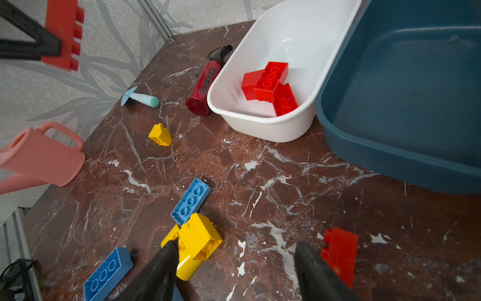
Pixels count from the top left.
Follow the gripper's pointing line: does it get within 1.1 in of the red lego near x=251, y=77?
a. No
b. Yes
a

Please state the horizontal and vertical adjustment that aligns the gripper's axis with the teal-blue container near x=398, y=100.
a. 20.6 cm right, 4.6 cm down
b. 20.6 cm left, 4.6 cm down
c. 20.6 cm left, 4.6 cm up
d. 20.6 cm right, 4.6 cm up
d

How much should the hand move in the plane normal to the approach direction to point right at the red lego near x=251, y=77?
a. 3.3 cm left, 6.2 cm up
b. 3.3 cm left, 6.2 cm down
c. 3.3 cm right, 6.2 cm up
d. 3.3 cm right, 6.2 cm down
c

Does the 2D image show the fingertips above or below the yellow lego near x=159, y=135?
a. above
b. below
b

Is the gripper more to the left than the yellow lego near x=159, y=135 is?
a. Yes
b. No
b

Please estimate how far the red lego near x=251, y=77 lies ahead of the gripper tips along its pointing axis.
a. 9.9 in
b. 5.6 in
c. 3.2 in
a

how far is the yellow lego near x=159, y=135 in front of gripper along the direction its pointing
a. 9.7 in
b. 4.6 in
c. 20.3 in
a

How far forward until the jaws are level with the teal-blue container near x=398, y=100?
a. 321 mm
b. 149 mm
b

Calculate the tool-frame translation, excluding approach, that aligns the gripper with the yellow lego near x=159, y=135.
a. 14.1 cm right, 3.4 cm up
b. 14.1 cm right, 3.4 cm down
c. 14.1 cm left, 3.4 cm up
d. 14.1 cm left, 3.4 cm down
d

